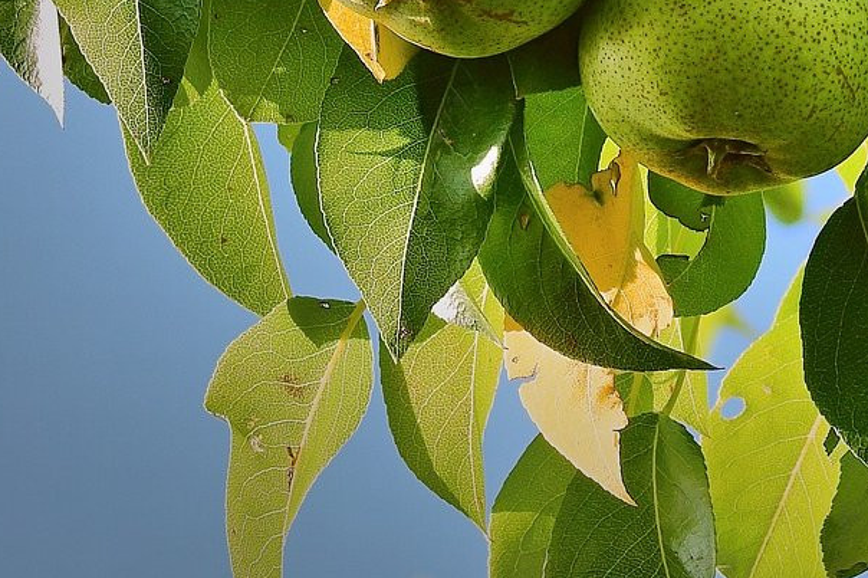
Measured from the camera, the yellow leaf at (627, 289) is 20 in away.
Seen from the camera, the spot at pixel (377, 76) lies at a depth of 18 in.
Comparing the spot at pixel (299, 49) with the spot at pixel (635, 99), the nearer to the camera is the spot at pixel (635, 99).
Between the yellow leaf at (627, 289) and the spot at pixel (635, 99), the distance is 4 in.
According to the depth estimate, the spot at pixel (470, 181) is 18 in from the camera.
